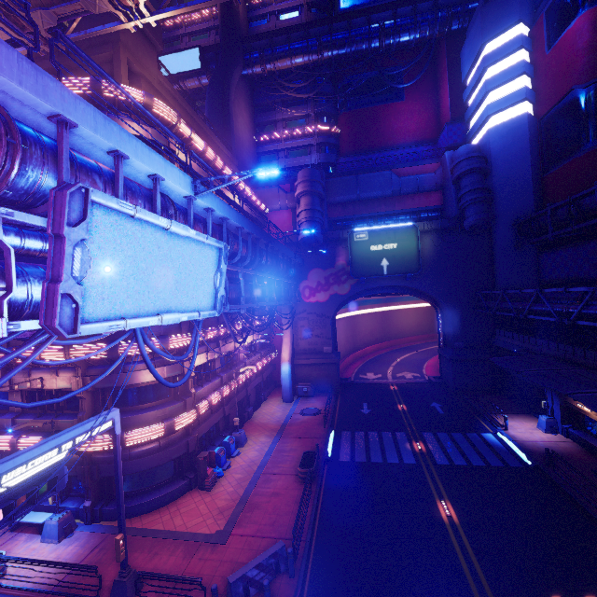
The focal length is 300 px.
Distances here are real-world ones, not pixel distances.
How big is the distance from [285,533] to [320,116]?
50130 mm

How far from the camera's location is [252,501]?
16578 mm

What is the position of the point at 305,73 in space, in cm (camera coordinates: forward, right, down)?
(4509, 106, -3403)

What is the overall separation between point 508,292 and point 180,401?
87.1 feet

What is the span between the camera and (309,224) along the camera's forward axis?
3162cm

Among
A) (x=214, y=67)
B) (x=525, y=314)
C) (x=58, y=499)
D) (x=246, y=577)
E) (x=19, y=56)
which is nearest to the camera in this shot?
(x=19, y=56)

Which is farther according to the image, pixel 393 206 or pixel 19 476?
pixel 393 206

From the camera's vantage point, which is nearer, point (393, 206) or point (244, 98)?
point (393, 206)

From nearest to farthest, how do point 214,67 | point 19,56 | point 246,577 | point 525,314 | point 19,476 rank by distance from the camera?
point 19,56
point 19,476
point 246,577
point 525,314
point 214,67

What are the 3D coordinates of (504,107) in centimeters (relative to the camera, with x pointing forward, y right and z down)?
(2998, 2066, -1916)

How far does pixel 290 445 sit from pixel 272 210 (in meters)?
27.5

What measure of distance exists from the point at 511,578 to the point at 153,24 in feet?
89.6

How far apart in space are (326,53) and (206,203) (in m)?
41.0

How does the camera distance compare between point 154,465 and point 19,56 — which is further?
point 154,465

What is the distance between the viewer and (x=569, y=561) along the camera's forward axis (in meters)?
12.0

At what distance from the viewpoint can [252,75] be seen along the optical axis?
4275 cm

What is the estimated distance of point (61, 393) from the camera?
55.0 ft

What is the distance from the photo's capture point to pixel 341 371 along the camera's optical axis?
43.9 meters

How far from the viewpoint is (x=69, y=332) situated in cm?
606

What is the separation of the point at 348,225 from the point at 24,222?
1340 inches

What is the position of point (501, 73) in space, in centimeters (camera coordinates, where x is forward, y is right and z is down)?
(3000, 2039, -2264)

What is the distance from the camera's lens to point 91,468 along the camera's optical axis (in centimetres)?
1568

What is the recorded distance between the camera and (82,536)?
48.5 feet
